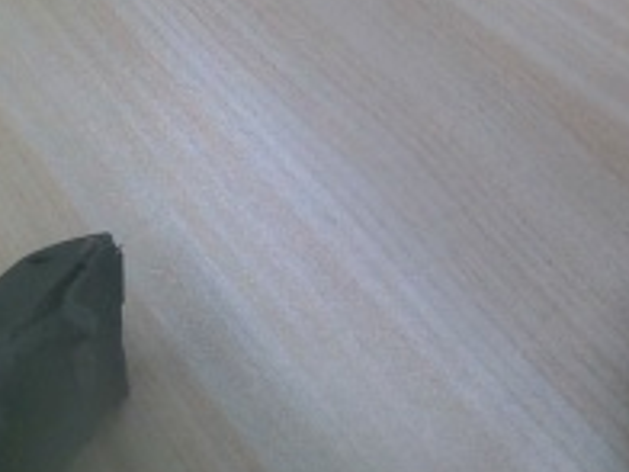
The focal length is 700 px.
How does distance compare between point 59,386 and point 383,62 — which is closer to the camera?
point 59,386

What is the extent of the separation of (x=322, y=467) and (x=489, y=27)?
0.088 meters

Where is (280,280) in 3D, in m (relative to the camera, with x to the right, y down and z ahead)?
(-0.005, 0.007, 0.111)

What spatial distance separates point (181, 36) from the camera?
136mm

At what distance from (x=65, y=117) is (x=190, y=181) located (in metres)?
0.028

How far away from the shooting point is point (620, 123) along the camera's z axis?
0.403 ft

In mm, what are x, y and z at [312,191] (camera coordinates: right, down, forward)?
(0, -8, 119)

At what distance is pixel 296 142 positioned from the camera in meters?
0.123

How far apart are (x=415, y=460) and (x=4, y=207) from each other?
7.9 centimetres

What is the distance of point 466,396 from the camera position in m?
0.101

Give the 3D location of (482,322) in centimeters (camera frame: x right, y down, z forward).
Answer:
(2.6, 1.3, 10.7)

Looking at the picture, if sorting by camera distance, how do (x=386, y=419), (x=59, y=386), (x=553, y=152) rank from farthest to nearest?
(x=553, y=152), (x=386, y=419), (x=59, y=386)

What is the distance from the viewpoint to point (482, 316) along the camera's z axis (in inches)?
4.21

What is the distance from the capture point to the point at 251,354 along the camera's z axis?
0.347ft

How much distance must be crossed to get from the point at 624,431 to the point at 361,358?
0.039 m

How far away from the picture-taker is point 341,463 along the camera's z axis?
98 millimetres

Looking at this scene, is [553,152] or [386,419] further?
[553,152]

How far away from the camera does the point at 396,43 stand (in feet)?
0.437

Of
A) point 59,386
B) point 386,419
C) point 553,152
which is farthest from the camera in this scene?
point 553,152

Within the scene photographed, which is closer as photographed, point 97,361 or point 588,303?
point 97,361

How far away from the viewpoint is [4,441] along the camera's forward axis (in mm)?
66

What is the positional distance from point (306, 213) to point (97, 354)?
0.146ft

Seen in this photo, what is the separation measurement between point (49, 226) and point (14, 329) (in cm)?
5.2
